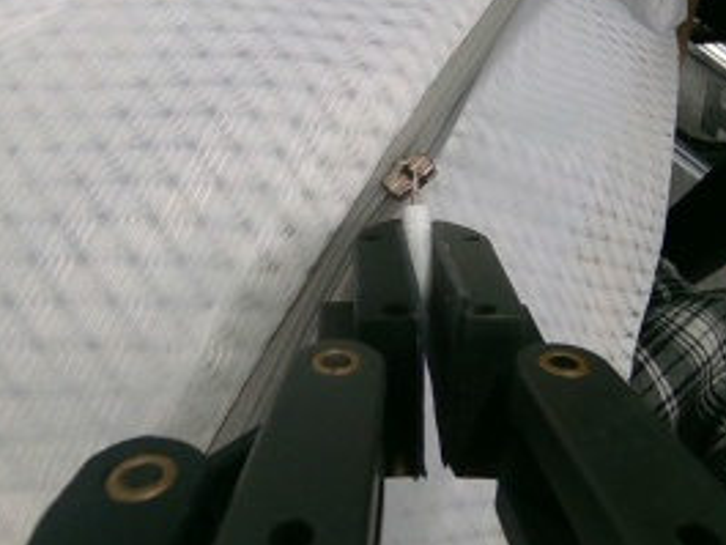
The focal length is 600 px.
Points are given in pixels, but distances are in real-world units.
Query: Length of the straight line joining pixel 31,420 and pixel 708,47?
Result: Approximately 172.8 centimeters
Query: Which object lies further away from the lens, pixel 15,376 or pixel 708,47?
Result: Pixel 708,47
Query: So how far away from us is pixel 217,398 in this picture?
Result: Approximately 13.6 centimeters
